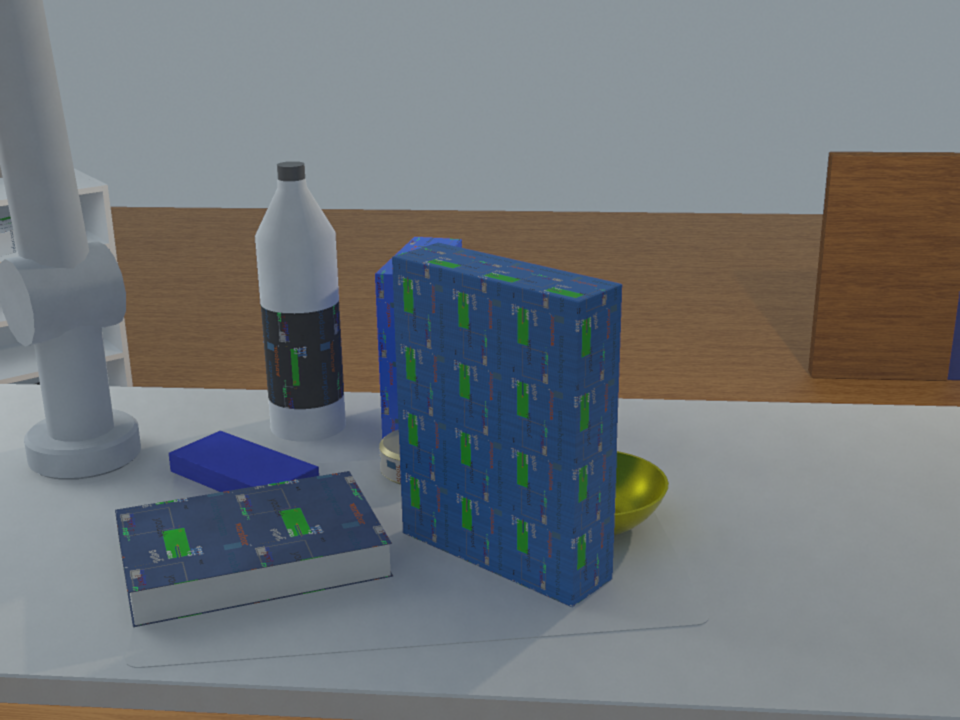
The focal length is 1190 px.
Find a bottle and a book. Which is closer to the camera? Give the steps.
Bottle: pixel (300, 312), depth ≈ 131.2 cm
Book: pixel (248, 547), depth ≈ 107.1 cm
Compare the depths: 107.1 < 131.2
Answer: book
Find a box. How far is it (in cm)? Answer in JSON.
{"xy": [235, 463], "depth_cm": 125.8}
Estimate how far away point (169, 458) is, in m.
1.288
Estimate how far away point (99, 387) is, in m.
1.289
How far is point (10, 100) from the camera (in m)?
1.179
